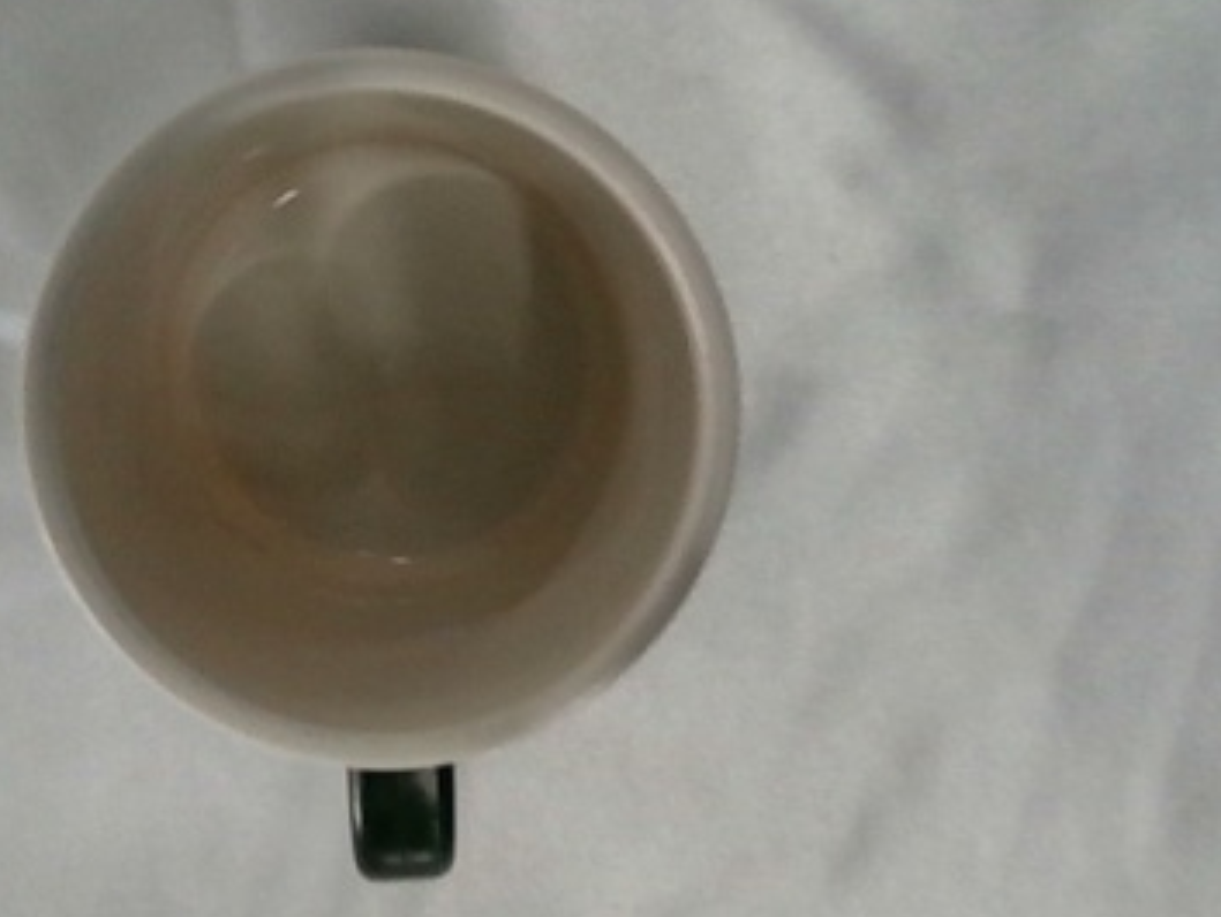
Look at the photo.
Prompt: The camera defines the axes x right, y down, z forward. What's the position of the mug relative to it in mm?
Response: (-36, -24, 252)

